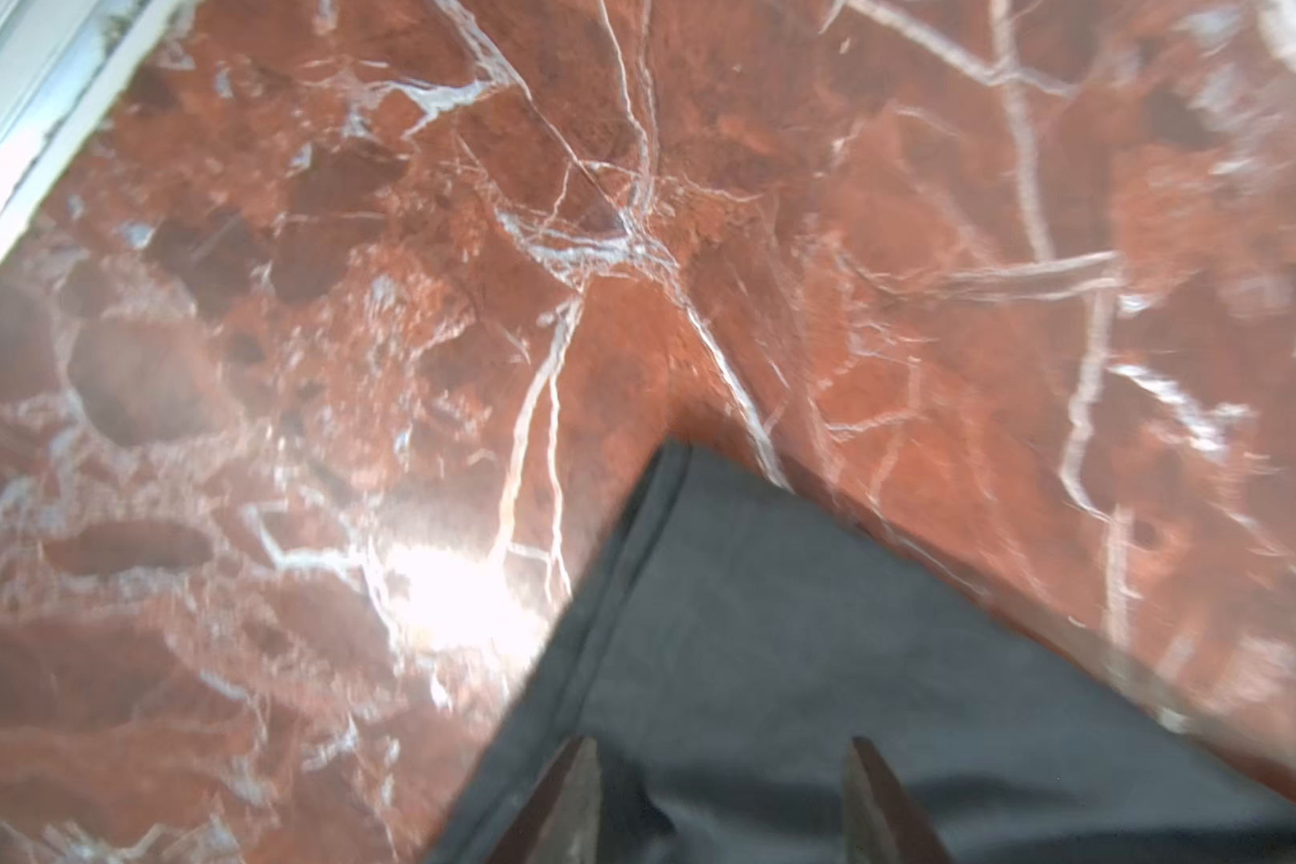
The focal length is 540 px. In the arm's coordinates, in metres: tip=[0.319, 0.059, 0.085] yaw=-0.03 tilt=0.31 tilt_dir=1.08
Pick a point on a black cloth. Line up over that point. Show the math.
Black cloth: pixel (753, 639)
Spot straight below the gripper: (685, 586)
Offset right in the image ≈ 0.023 m
Offset up in the image ≈ -0.018 m
Image right, in the arm's axes = (cos(yaw), sin(yaw)) = (cos(-0.03), sin(-0.03)) = (1.000, -0.030)
Image up, in the arm's axes = (-sin(yaw), cos(yaw)) = (0.030, 1.000)
Move = offset right * image right + offset up * image up = 0.023 * (1.000, -0.030) + (-0.018) * (0.030, 1.000) = (0.022, -0.019) m
Goal = tip + move = (0.319, 0.059) + (0.022, -0.019) = (0.341, 0.040) m
Distance to move = sqrt(0.022^2 + (-0.019)^2) = 0.029 m
Lined up before moving (within 0.02 m)? 0.029 >= 0.02, so no
